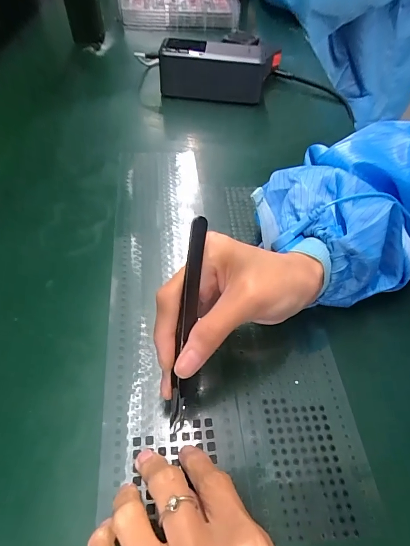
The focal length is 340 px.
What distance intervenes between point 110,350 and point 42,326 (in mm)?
54

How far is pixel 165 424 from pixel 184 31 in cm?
68.2

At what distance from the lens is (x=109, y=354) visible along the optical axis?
22.2 cm

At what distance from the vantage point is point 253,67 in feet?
1.463

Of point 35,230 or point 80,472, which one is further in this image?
point 35,230

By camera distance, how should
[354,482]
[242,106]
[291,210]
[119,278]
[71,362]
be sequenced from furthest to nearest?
1. [242,106]
2. [119,278]
3. [291,210]
4. [71,362]
5. [354,482]

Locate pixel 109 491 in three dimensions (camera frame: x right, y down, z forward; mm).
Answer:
(-51, 117, 166)

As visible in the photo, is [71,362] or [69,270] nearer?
[71,362]

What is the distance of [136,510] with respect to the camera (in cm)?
12.5

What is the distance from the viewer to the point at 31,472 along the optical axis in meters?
0.174

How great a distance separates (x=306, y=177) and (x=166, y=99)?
0.289 meters

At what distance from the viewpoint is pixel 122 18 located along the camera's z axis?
648 millimetres

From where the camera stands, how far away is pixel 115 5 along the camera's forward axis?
0.640 meters

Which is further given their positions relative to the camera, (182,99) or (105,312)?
(182,99)

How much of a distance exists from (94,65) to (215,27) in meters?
0.251

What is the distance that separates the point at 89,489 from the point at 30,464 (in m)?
0.037

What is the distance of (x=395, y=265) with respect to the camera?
23.9 cm

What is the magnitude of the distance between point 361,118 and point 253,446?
897 mm

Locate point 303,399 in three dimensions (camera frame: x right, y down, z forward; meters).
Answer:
(0.063, 0.082, 0.204)

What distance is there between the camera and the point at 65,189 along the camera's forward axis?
337 mm

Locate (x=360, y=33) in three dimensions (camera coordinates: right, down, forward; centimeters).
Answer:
(32.5, -49.2, 77.5)

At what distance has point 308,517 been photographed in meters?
0.160

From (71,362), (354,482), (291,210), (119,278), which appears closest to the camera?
(354,482)
